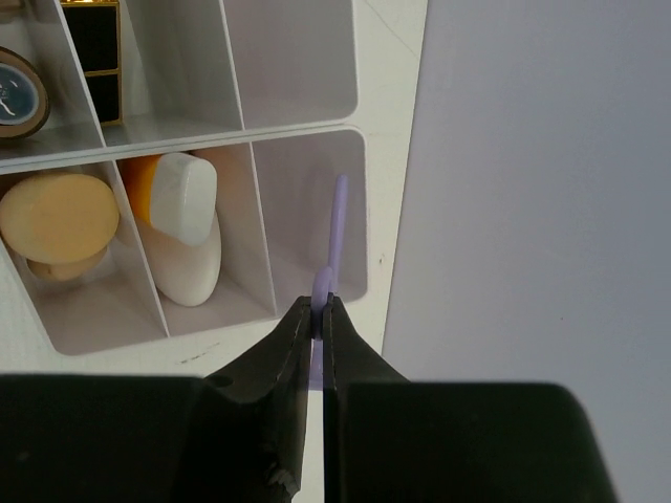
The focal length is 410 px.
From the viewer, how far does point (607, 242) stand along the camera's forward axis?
0.957 feet

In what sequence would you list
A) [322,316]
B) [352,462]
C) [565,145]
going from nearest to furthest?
[352,462], [322,316], [565,145]

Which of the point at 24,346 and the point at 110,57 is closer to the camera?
the point at 110,57

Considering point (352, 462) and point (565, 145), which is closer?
point (352, 462)

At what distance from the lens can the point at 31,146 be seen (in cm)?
17.0

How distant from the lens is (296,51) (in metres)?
0.197

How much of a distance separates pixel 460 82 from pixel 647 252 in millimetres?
201

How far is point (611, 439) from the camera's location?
1.019 ft

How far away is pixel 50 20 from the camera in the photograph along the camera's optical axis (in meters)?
0.146

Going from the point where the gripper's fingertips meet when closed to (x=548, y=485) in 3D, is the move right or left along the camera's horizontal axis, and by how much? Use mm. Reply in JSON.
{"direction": "right", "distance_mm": 22}

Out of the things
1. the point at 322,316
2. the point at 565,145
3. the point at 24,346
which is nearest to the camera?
the point at 322,316

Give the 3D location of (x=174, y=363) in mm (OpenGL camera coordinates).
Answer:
(-125, -82, -318)

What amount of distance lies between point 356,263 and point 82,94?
144 millimetres

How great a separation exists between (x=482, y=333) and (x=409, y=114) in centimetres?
22.1

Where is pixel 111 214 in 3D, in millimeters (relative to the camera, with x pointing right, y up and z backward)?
(-101, 20, -183)

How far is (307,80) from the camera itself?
19.6cm

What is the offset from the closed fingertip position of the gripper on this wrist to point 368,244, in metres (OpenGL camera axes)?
(0.023, 0.023, -0.065)

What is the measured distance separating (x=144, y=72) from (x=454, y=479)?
0.272 meters

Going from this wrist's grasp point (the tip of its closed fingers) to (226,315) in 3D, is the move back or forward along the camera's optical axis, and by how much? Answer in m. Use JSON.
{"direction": "forward", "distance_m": 0.071}

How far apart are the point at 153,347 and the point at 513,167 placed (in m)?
0.316

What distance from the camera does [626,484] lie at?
0.308 meters

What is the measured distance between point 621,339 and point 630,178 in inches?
4.50

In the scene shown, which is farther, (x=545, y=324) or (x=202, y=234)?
(x=545, y=324)

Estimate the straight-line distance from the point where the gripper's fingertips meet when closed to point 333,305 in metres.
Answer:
0.022

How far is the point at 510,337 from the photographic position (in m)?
0.364

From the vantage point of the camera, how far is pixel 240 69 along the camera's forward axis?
9.44 inches

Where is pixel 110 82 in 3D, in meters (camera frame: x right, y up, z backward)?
(-0.109, 0.085, -0.197)
